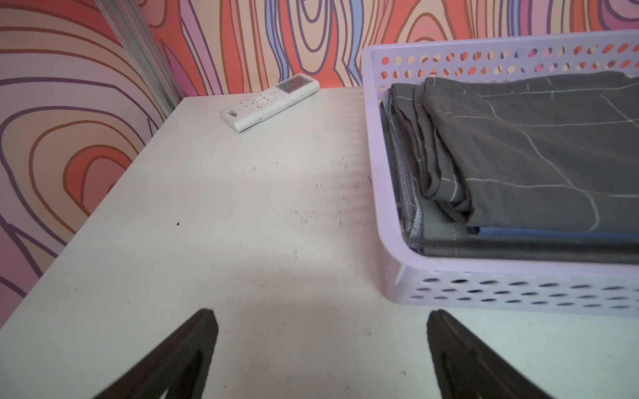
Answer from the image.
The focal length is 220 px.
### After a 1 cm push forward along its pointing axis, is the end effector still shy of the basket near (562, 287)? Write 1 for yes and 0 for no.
1

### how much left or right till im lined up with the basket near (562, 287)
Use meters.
0.127 to the right

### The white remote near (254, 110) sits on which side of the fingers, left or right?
left

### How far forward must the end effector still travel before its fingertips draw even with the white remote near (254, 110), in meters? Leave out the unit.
0.278

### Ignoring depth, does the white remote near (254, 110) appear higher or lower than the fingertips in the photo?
higher

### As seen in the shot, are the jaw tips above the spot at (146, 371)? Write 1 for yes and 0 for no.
1

